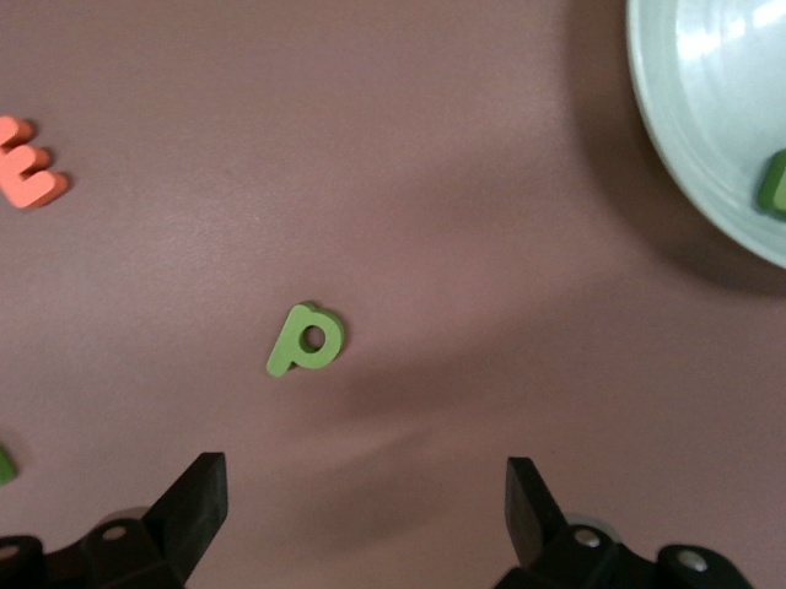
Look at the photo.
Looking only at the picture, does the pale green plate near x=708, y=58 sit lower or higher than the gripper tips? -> The pale green plate near x=708, y=58 is higher in the picture.
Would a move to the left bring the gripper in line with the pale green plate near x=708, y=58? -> No.
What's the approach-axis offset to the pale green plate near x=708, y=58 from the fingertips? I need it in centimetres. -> Looks like 2.3 centimetres.
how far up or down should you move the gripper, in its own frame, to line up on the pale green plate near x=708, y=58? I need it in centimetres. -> Go 15.0 centimetres up.
